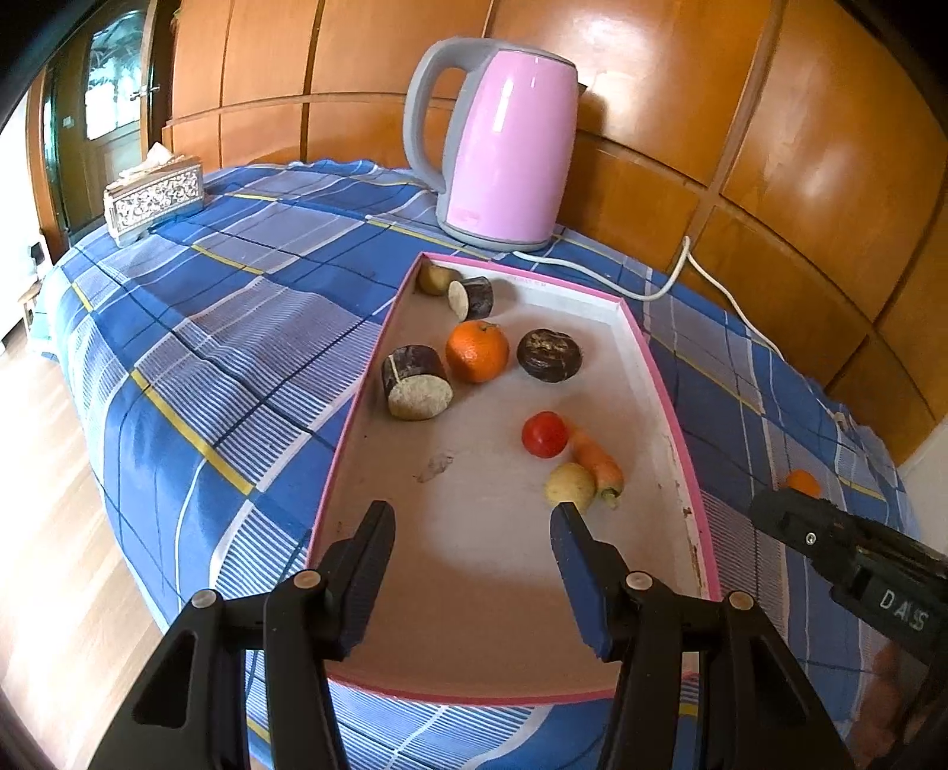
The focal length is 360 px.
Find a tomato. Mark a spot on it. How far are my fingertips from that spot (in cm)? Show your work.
Where the fingertips would meet: at (469, 507), depth ≈ 13.1 cm
Tomato: at (544, 434), depth ≈ 18.8 cm
Forward = object depth - fingertip depth = 18.8 - 13.1 = 5.7 cm
Right of the fingertips ≈ 3.9 cm
Down from the fingertips ≈ -2.3 cm
Straight-line distance = sqrt(forward^2 + right^2 + down^2) = sqrt(5.7^2 + 3.9^2 + (-2.3)^2) = 7.3 cm
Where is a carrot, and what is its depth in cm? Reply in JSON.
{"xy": [596, 459], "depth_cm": 18.6}
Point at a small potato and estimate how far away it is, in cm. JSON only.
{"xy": [570, 486], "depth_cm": 16.8}
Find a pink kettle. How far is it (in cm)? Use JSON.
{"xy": [504, 148], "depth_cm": 29.1}
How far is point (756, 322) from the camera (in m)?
0.436
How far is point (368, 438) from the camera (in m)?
0.189
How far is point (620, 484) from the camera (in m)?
0.178
